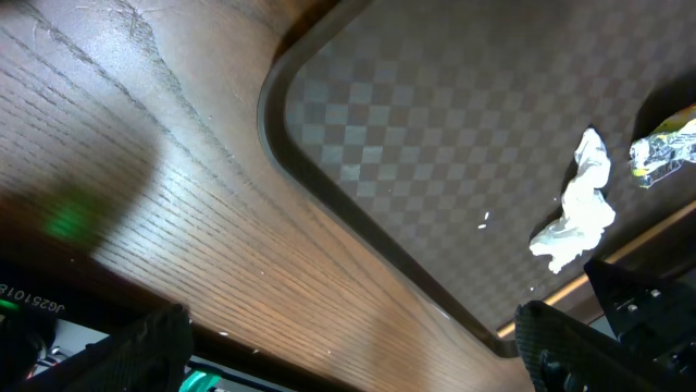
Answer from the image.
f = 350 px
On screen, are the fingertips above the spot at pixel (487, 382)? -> yes
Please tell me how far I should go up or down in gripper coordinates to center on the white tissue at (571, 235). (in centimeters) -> down by 8.4
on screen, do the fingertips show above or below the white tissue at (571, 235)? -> below
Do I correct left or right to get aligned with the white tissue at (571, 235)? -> right
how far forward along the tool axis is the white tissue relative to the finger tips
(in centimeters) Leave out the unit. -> 17.6
